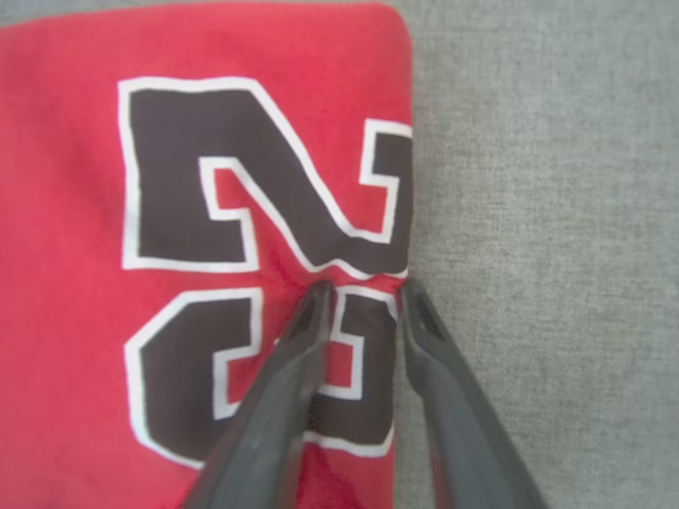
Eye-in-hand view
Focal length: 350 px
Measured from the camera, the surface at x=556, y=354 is 8.9 cm away.
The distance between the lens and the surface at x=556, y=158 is 9.1 cm.
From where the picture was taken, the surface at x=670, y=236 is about 8.4 cm away.
